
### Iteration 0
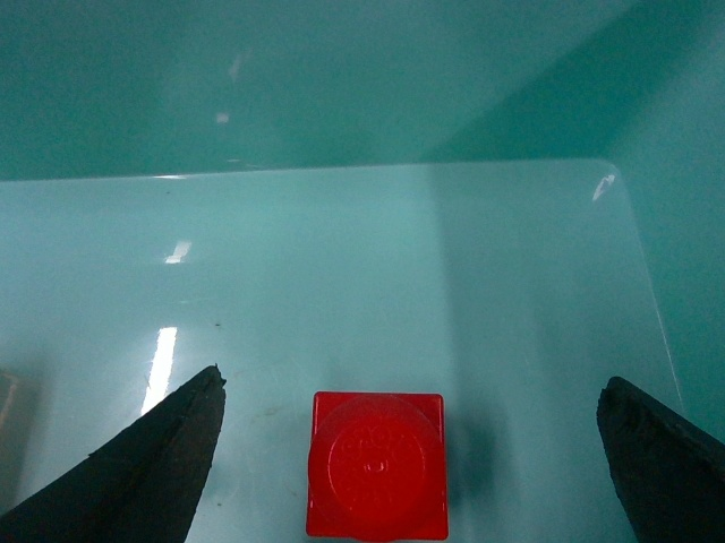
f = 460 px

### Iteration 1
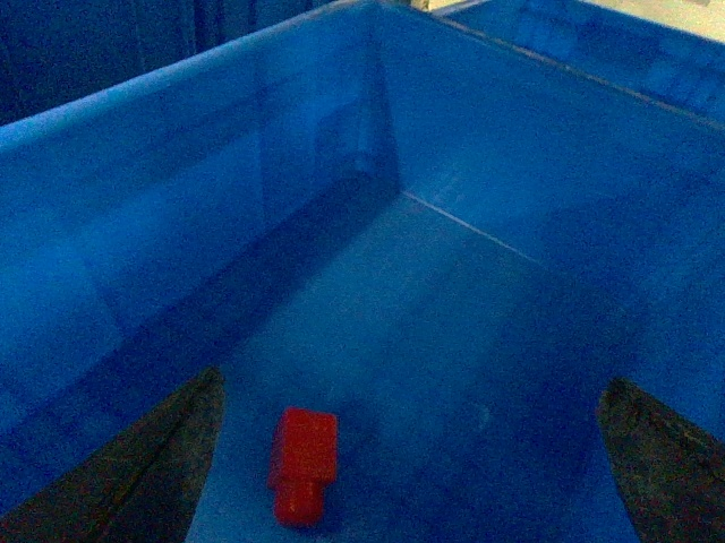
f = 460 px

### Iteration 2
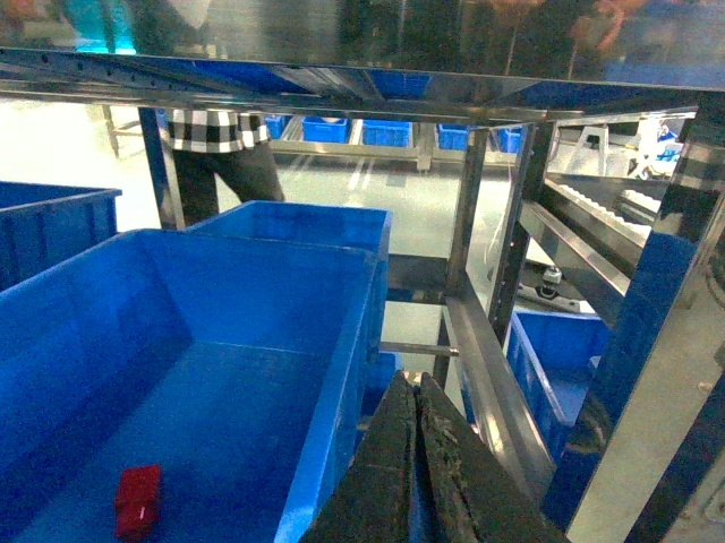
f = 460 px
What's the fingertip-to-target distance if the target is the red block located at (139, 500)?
36.5 centimetres
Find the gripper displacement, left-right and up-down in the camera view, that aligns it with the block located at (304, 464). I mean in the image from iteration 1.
left by 4.5 centimetres / down by 13.7 centimetres
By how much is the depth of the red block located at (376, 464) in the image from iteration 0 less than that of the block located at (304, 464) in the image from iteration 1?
13.7 centimetres
